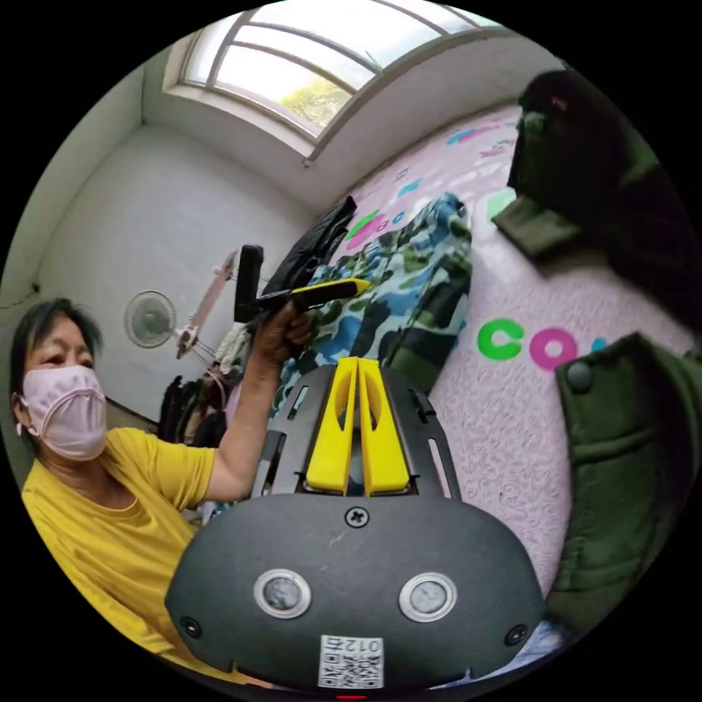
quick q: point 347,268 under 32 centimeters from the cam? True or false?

false

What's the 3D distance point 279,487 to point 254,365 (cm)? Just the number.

36.2

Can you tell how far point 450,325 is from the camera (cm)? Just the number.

21.3

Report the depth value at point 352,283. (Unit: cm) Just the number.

33.4

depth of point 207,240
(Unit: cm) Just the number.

140.6

